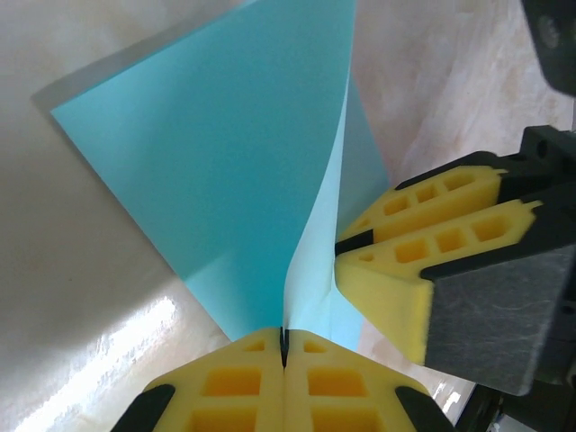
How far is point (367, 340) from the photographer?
0.189 meters

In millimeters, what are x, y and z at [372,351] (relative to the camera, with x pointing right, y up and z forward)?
(50, -73, 195)

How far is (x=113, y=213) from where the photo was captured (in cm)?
9.1

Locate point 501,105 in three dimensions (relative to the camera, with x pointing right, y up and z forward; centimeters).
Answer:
(15.4, 7.9, 24.5)

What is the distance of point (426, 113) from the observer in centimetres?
18.1

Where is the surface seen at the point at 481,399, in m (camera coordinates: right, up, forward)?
(0.196, -0.177, 0.344)

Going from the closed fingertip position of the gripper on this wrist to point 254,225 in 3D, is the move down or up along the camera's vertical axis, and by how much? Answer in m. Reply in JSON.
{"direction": "up", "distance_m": 0.032}

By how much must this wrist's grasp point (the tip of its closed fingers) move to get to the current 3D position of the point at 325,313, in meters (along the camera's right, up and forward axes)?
(0.016, -0.002, 0.044)

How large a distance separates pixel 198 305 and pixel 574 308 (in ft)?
0.365

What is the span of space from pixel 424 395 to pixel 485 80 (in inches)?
8.75

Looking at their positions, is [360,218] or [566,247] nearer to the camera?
[566,247]

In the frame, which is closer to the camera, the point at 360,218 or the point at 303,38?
the point at 303,38

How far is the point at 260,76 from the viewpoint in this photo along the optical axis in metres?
0.111

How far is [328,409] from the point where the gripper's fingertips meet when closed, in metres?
0.036

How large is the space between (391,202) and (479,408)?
1.042 feet

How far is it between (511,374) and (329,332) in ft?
0.220

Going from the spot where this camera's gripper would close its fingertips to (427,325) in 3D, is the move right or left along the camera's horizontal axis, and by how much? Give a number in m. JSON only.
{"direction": "right", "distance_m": 0.043}

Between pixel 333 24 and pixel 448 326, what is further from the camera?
pixel 333 24

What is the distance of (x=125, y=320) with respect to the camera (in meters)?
0.099

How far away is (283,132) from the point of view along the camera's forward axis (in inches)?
4.76

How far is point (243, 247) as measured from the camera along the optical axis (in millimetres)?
120

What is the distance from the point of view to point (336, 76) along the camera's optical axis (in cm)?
13.0

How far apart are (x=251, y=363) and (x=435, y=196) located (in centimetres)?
9.7

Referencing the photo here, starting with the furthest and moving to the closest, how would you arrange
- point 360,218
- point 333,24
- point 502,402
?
point 502,402 > point 360,218 > point 333,24

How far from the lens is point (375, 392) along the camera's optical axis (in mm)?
62

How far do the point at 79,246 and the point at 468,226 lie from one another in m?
0.109

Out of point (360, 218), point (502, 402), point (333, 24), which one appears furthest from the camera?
point (502, 402)
